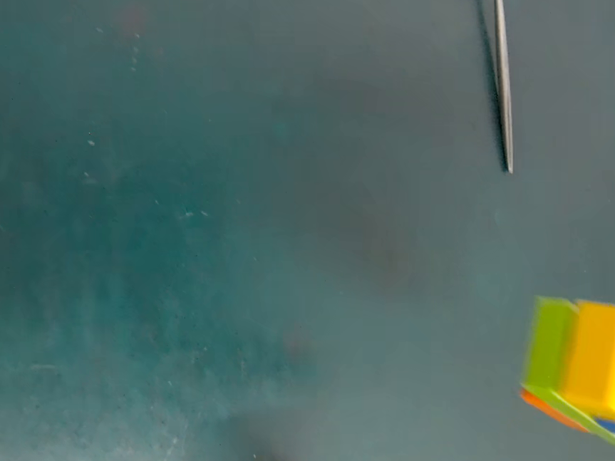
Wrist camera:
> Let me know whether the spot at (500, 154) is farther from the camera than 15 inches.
Yes
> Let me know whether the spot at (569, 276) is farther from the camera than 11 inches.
Yes
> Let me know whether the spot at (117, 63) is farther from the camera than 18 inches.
No
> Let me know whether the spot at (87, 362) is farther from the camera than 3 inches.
Yes
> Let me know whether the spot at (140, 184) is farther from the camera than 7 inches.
Yes
